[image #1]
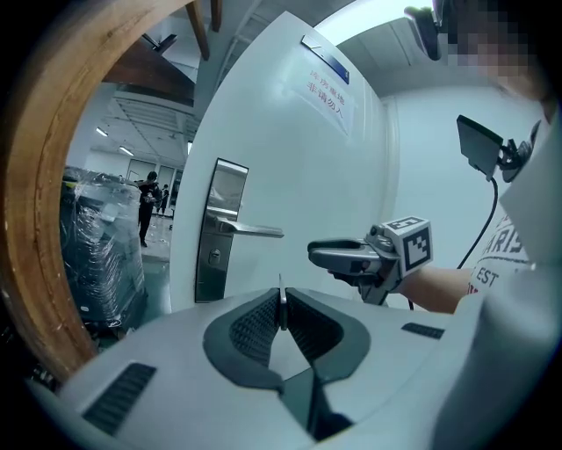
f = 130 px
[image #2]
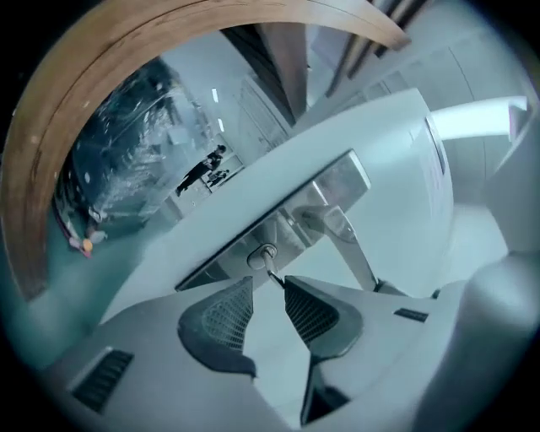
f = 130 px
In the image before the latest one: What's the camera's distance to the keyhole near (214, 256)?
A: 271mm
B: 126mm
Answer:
A: 271mm
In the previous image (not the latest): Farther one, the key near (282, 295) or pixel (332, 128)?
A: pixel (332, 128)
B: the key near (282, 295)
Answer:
A: pixel (332, 128)
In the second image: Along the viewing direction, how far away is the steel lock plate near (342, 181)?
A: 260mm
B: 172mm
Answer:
B: 172mm
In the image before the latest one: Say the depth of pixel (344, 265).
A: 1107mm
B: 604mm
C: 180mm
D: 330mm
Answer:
C: 180mm
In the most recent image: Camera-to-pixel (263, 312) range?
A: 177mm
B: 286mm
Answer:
A: 177mm
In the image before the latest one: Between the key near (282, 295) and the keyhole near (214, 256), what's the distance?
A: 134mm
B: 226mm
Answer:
B: 226mm
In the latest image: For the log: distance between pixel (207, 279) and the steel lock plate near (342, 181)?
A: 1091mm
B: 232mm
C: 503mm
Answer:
B: 232mm
